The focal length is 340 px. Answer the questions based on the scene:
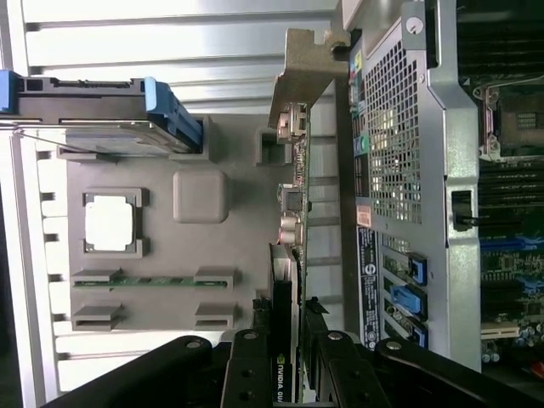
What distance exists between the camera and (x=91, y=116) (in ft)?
0.549

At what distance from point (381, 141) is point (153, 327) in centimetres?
26.9

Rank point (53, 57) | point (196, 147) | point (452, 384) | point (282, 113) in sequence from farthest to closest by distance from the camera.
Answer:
point (53, 57)
point (196, 147)
point (282, 113)
point (452, 384)

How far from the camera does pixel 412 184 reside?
0.199 metres

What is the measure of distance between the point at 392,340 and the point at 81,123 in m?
0.174

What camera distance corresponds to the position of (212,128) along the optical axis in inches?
11.78

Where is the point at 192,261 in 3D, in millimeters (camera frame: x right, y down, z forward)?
(-76, 52, 325)

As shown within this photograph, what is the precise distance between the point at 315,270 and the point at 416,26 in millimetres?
227

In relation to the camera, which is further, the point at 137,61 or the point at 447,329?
the point at 137,61

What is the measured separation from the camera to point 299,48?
0.110 metres

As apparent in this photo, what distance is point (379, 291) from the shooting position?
1.048 feet

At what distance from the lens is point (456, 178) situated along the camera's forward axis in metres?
0.162

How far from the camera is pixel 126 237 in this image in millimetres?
305

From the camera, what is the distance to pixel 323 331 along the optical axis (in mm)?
112

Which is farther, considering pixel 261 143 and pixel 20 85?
pixel 261 143

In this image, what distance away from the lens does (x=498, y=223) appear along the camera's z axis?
1.041ft

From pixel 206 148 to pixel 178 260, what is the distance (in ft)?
0.378

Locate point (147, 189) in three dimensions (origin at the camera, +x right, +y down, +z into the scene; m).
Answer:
(-0.118, -0.018, 0.318)

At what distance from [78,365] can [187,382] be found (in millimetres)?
314

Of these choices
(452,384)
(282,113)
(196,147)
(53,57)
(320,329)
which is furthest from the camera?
(53,57)

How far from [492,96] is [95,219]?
38.3 cm

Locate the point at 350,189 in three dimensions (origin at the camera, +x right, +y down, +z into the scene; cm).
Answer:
(7.4, -1.8, 31.4)

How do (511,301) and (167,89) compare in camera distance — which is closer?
(167,89)
